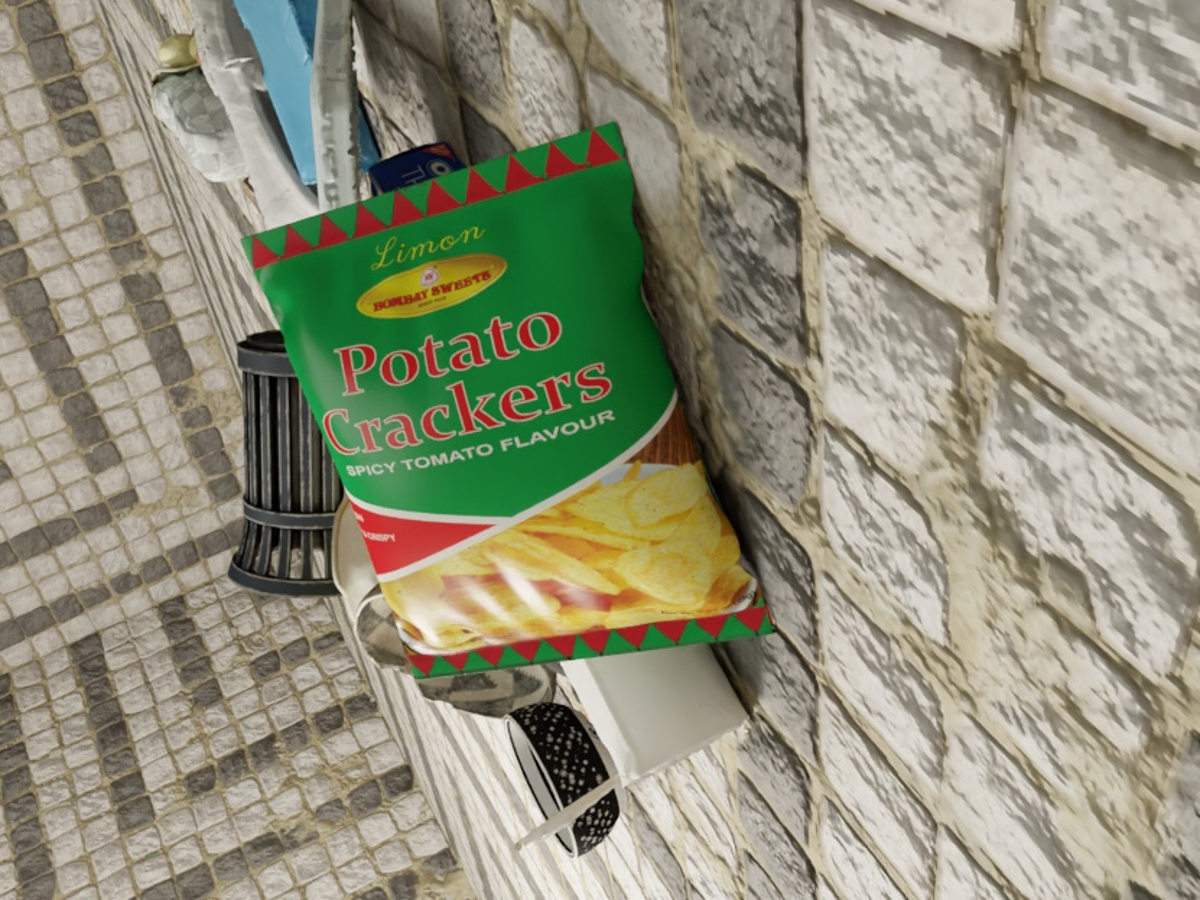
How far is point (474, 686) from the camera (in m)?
1.066
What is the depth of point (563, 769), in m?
1.010
